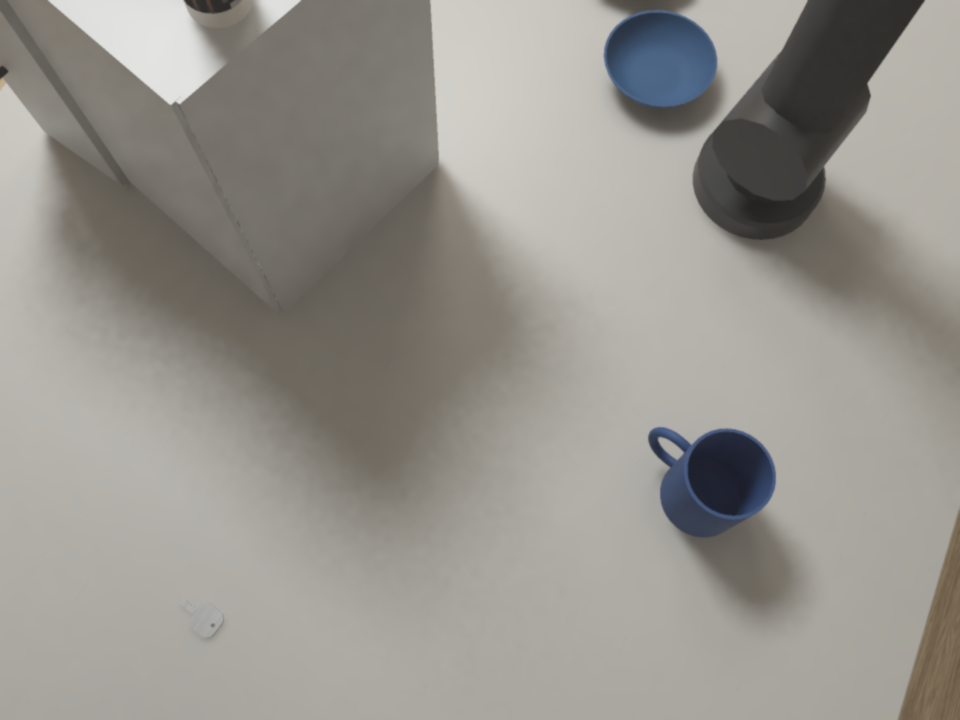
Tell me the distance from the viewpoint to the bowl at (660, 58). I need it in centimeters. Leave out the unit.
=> 110.0
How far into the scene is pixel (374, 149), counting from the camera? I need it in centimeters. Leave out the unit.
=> 90.7
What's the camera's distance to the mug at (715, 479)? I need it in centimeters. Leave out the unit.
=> 94.1
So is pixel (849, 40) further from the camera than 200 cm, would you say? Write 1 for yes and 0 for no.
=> 0
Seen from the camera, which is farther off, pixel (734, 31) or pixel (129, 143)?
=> pixel (734, 31)
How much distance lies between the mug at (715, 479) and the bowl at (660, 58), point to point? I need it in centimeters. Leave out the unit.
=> 49.6
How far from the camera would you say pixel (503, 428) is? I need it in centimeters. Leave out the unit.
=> 96.0
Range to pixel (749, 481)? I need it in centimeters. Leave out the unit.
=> 90.2
